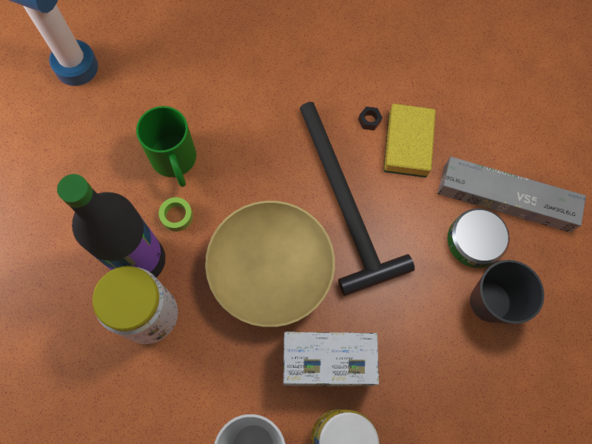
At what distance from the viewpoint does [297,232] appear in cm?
87.7

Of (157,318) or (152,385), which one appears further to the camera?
(152,385)

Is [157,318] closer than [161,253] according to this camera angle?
Yes

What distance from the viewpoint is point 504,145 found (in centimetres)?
94.7

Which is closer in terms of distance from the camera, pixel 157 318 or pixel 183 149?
pixel 157 318

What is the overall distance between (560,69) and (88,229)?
79.9 centimetres

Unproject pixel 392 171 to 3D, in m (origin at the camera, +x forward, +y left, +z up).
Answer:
(0.919, -0.150, 0.079)

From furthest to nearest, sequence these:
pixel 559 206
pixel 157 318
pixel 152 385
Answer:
pixel 559 206
pixel 152 385
pixel 157 318

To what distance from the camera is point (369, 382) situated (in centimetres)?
75.8

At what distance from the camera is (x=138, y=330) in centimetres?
72.4

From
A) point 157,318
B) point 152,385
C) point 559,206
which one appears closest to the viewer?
point 157,318

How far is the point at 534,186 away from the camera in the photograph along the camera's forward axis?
2.912 feet

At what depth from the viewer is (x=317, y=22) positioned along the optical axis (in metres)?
1.005

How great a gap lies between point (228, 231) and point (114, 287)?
19.6 centimetres

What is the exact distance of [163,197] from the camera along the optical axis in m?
0.904

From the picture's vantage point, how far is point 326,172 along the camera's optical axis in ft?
2.971

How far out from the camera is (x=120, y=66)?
0.969 meters

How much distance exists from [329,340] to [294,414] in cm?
12.7

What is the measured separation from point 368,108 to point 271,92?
6.30 inches

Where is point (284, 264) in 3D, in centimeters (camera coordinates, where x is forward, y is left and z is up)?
(87.4, 1.7, -6.3)

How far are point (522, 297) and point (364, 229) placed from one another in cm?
24.3

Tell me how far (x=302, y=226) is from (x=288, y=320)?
0.464ft

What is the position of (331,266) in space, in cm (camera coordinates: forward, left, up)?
(83.0, -5.0, -6.2)
